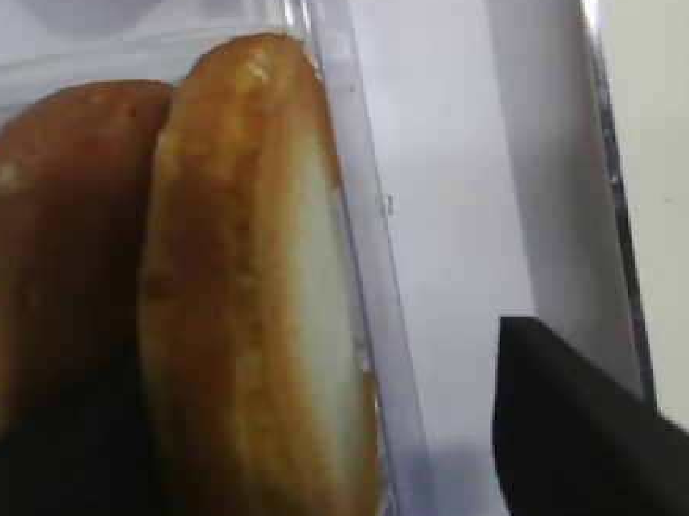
distance from fingertips to the brown bun seen at (262, 407): 2.6 centimetres
